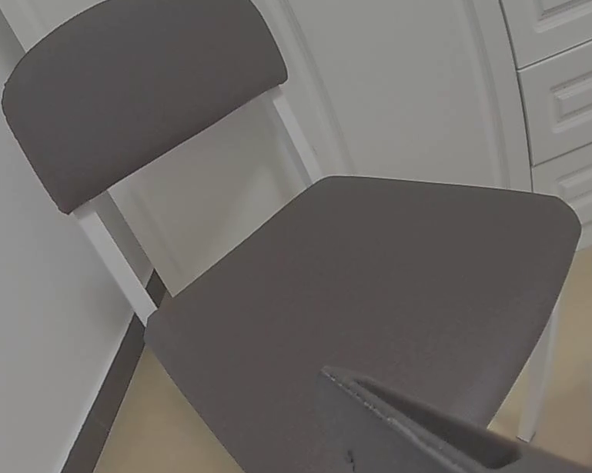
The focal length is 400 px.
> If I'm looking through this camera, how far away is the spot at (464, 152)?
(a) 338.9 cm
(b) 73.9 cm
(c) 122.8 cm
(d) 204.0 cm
b
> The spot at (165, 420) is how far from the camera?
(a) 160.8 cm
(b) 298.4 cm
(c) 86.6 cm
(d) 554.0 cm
c
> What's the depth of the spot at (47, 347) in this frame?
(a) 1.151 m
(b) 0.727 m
b
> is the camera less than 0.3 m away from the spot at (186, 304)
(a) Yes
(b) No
b
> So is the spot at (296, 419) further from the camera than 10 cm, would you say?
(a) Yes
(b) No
a
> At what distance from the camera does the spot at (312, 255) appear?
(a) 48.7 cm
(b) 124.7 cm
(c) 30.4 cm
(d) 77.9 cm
a
